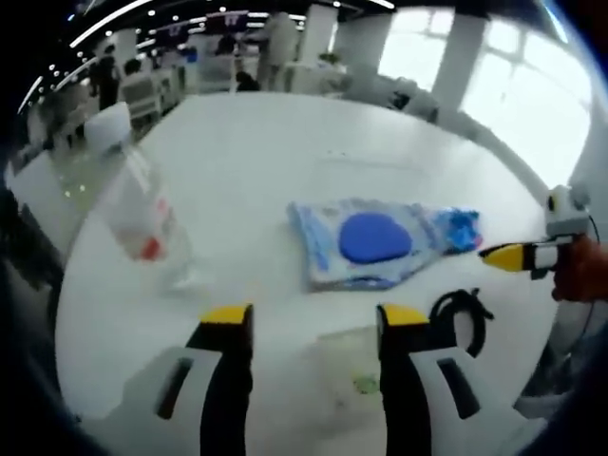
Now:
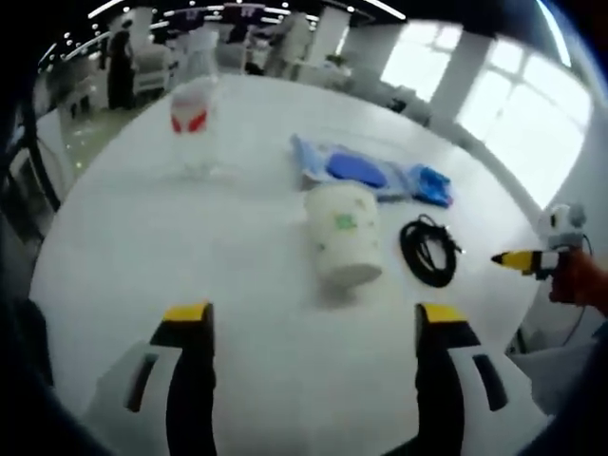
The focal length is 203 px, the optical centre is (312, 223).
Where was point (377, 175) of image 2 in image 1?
[400, 236]
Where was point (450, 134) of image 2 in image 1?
[457, 126]
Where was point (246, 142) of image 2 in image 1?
[231, 213]
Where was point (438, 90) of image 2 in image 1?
[438, 79]
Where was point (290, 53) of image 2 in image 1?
[280, 57]
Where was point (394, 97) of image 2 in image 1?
[395, 90]
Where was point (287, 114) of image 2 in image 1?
[281, 148]
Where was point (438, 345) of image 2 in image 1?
on the gripper
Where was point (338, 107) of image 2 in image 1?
[341, 122]
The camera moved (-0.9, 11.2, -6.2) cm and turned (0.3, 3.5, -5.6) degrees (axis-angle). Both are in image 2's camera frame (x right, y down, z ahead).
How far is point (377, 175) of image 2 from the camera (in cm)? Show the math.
Match in image 1: (400, 236)
Lens distortion: too large to triangulate
Depth ≈ 32.3 cm
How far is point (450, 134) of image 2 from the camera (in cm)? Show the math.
Match in image 1: (457, 126)
Lens distortion: too large to triangulate
Depth ≈ 143.2 cm
